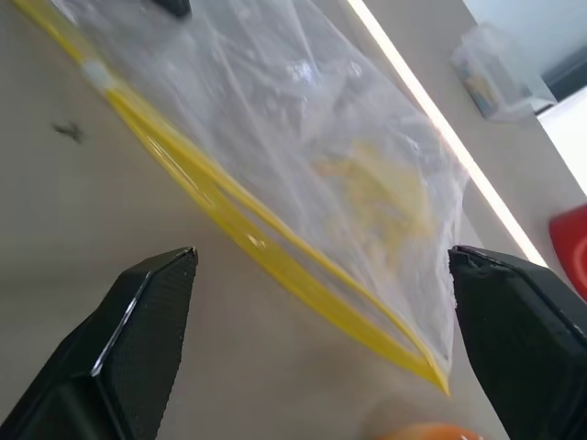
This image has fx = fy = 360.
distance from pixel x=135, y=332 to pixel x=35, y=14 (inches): 5.0
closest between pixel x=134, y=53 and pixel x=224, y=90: pixel x=134, y=53
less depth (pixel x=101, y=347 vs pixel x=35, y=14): pixel x=101, y=347
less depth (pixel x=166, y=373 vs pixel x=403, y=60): pixel x=166, y=373
